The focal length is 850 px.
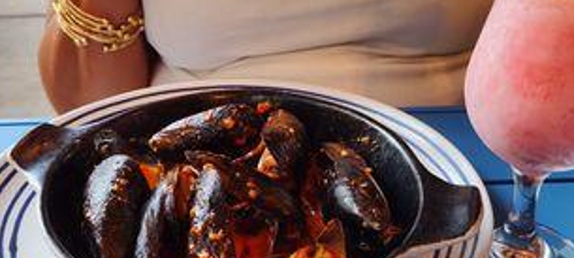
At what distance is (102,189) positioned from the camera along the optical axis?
1.74 ft

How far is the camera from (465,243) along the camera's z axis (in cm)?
58

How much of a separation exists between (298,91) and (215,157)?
184 millimetres

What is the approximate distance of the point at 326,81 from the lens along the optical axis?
939 millimetres

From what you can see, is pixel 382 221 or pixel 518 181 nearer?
pixel 382 221

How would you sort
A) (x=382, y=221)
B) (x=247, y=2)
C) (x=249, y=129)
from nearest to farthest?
(x=382, y=221), (x=249, y=129), (x=247, y=2)

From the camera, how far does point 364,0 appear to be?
0.93m

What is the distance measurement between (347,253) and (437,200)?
0.06m

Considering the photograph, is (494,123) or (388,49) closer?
(494,123)

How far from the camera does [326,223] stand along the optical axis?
0.54m

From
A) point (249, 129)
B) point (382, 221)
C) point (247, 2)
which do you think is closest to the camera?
point (382, 221)

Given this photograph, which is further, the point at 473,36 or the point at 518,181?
the point at 473,36

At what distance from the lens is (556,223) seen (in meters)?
0.67

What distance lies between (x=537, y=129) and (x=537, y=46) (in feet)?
0.18

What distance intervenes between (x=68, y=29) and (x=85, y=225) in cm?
47

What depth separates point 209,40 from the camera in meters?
0.94

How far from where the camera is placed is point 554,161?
22.6 inches

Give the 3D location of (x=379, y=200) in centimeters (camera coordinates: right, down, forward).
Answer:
(6, 4, 53)

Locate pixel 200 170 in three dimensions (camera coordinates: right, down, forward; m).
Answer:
(-0.06, 0.03, 0.55)

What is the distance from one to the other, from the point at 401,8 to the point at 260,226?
0.48m

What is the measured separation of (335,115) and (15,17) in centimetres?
214

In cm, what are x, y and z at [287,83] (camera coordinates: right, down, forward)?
(0, -4, 75)

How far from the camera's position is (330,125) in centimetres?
61
